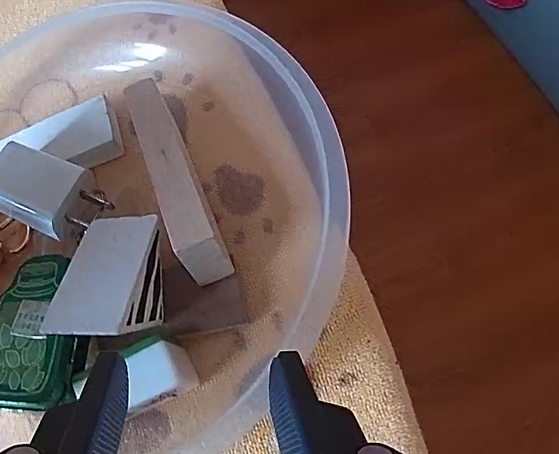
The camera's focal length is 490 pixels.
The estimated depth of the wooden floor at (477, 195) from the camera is 94 cm.
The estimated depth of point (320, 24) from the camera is 116 cm.
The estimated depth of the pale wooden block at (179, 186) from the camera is 17 cm.
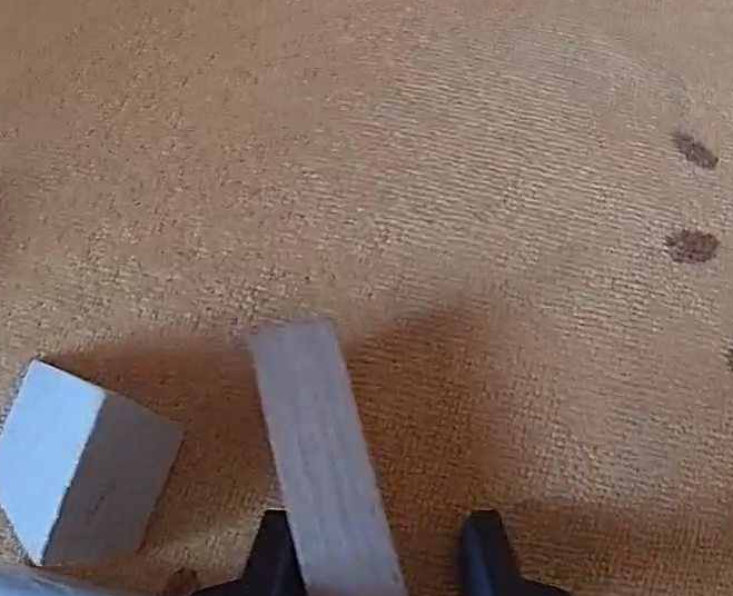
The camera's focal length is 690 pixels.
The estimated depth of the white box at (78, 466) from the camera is 9 cm.
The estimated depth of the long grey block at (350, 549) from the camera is 10 cm.
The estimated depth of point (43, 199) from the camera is 16 cm.
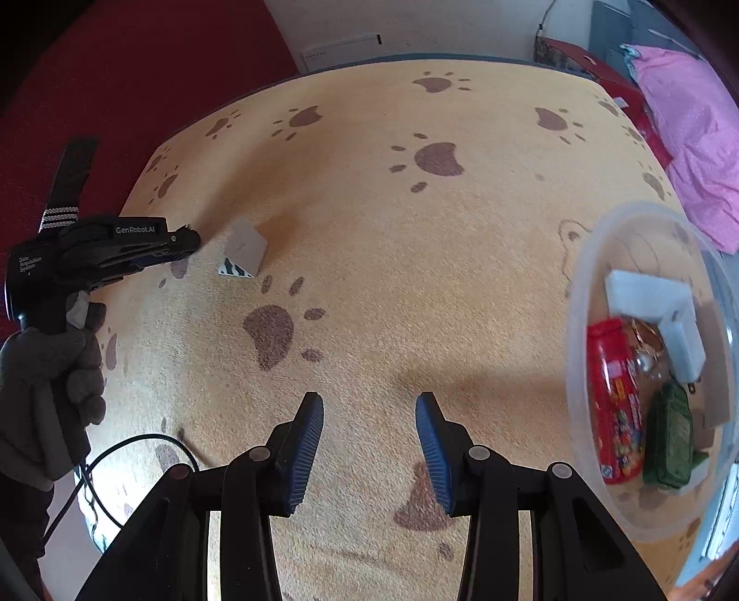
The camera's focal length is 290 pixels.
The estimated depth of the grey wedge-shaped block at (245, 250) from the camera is 18 cm.
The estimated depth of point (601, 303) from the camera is 14 cm.
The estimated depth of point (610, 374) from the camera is 11 cm.
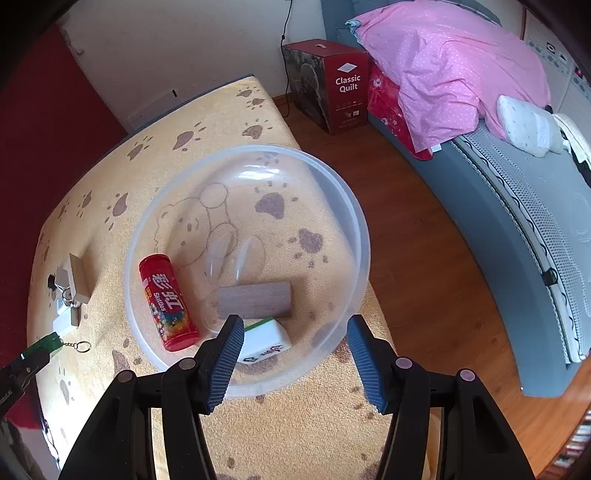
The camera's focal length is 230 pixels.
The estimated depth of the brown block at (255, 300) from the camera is 17 cm.
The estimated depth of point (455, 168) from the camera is 72 cm.
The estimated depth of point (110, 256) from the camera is 24 cm.
